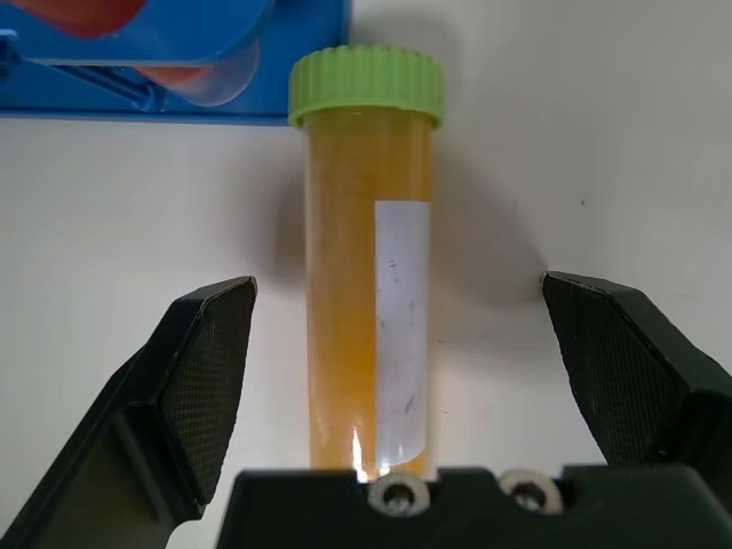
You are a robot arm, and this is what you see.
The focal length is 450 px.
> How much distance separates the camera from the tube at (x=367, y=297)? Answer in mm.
It's about 95 millimeters away.
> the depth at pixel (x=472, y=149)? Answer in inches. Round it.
Approximately 4 inches.
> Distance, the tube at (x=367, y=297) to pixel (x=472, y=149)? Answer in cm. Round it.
roughly 5 centimeters
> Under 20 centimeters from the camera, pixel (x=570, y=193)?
Yes.
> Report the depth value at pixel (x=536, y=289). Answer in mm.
Roughly 112 millimeters.
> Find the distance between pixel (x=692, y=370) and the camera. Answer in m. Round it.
That's 0.06 meters.
